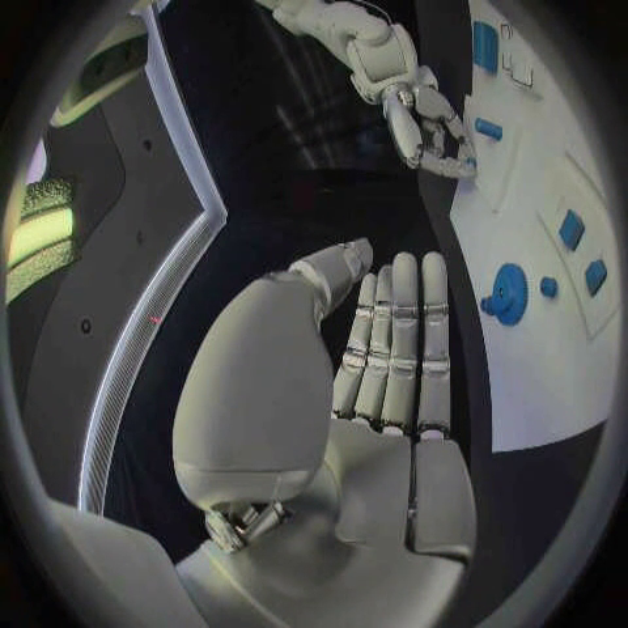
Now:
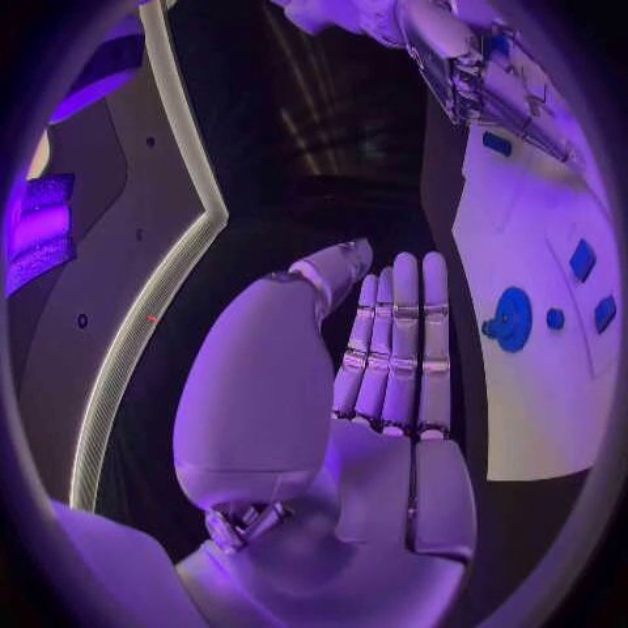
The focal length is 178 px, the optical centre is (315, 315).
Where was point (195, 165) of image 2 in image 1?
[192, 166]
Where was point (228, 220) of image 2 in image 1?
[227, 219]
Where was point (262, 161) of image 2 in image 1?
[259, 158]
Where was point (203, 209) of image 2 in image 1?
[202, 209]
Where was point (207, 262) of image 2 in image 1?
[207, 261]
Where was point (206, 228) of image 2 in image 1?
[204, 228]
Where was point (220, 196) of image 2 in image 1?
[219, 196]
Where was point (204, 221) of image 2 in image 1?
[203, 221]
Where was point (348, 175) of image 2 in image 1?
[346, 169]
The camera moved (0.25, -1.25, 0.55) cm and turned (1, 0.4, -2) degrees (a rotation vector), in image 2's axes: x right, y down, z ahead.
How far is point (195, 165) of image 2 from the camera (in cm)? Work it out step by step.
In image 1: (192, 166)
Lens distortion: too large to triangulate
Estimated depth ~ 115.4 cm
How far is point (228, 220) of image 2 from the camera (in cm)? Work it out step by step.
In image 1: (227, 219)
Lens distortion: too large to triangulate
Estimated depth ~ 144.9 cm
